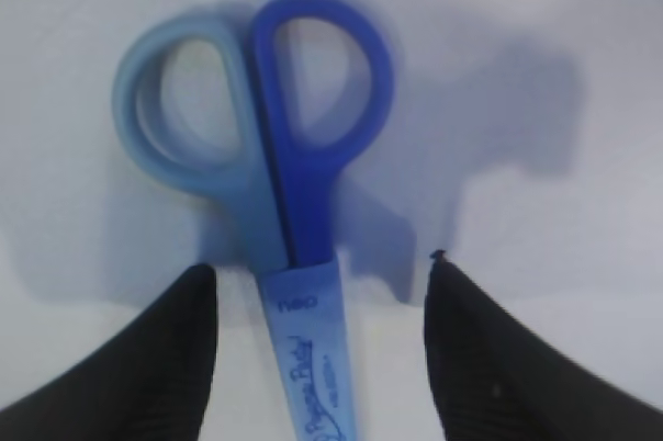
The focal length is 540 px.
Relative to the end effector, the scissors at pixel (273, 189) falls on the left.
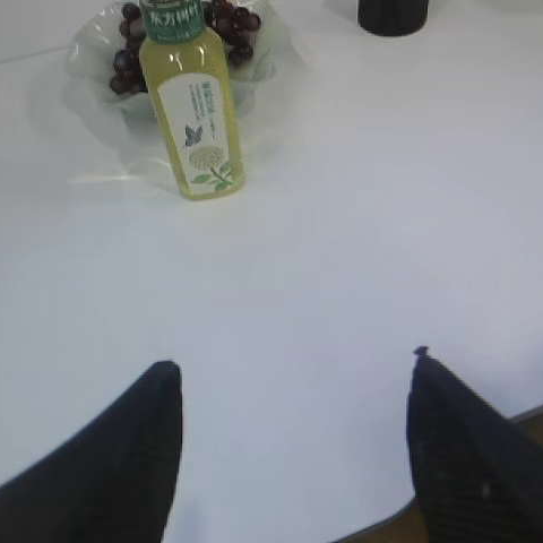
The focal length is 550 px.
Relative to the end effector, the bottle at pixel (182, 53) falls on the left.
